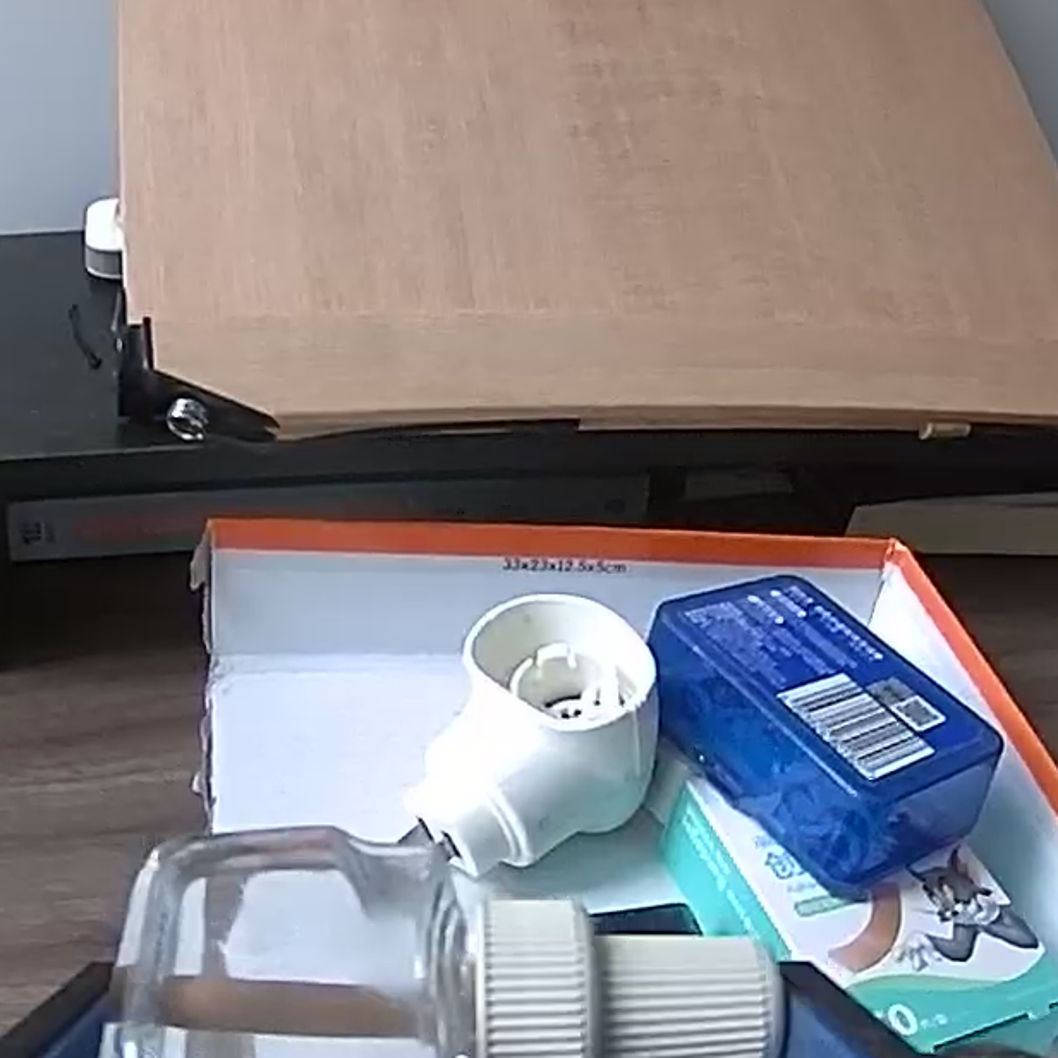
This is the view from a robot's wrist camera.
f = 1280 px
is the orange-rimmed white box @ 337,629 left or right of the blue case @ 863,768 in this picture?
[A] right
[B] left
[B]
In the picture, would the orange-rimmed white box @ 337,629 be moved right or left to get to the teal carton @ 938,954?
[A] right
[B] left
[A]
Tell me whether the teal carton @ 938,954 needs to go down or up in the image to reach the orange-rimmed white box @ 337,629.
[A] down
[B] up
[B]
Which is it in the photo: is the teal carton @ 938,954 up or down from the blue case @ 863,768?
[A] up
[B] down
[B]
